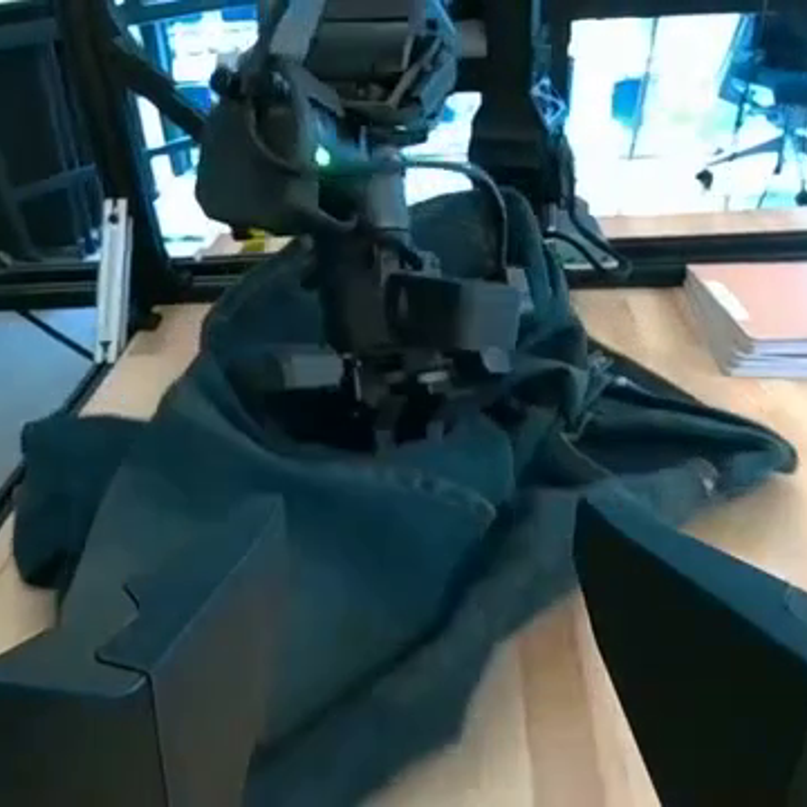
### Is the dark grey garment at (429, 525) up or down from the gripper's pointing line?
down

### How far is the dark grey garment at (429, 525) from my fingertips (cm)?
about 20.3 centimetres

